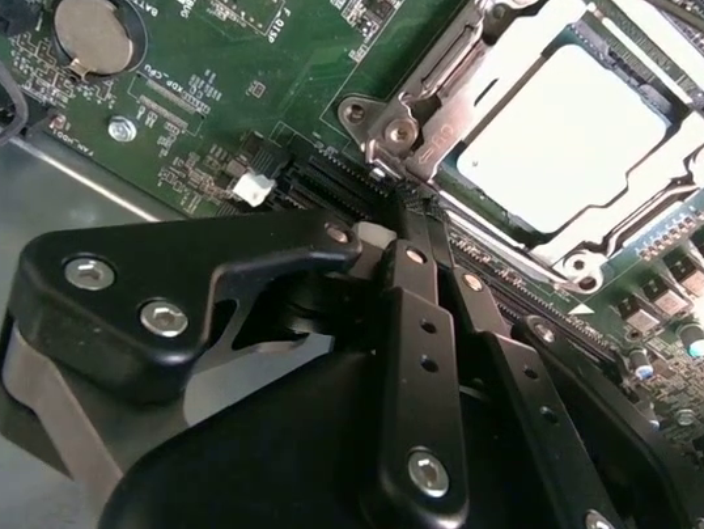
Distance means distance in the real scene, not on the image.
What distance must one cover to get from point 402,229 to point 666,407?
14.8 centimetres

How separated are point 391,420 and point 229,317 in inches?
1.55

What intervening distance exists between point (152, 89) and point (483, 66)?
0.09m

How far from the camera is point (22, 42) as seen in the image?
0.466ft

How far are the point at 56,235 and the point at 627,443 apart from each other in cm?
10.0

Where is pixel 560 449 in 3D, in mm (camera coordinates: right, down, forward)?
(31, 27, 75)

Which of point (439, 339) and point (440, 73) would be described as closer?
point (439, 339)

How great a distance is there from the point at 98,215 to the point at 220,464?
0.12m

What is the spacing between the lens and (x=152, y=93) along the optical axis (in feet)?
0.48

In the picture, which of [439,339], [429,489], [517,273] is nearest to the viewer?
[429,489]

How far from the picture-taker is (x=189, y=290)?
80 mm

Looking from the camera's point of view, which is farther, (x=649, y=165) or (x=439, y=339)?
(x=649, y=165)

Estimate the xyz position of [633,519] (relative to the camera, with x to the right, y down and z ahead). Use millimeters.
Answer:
(46, 42, 83)

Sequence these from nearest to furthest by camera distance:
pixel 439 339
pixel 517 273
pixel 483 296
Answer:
pixel 439 339, pixel 483 296, pixel 517 273

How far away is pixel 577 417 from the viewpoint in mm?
99

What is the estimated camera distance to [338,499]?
63 millimetres

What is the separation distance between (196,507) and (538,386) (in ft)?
0.19

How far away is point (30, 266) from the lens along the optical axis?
71 millimetres

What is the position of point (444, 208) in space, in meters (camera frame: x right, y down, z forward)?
(0.027, -0.016, 0.153)

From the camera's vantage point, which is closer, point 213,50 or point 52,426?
point 52,426

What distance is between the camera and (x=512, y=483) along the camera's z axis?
0.07 meters

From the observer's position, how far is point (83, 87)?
148mm

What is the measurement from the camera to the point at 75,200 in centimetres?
15.7
